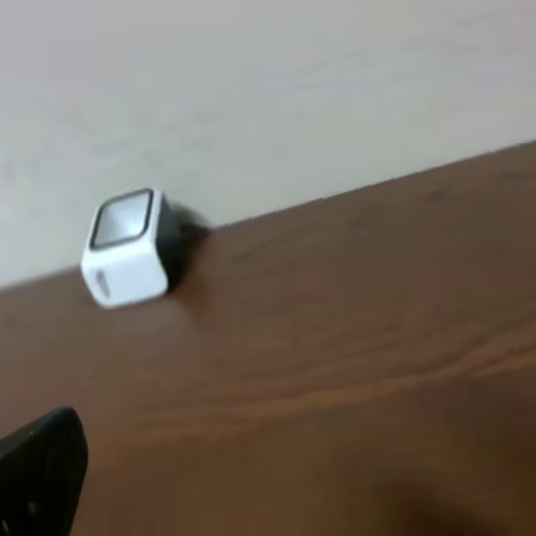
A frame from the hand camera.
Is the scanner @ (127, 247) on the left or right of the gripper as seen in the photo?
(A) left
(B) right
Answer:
A
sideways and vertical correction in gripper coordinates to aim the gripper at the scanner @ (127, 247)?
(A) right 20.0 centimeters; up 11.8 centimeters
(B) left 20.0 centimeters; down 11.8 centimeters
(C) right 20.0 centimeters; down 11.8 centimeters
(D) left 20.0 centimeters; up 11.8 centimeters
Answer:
B
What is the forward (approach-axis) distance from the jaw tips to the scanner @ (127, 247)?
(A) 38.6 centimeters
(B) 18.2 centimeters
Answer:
A
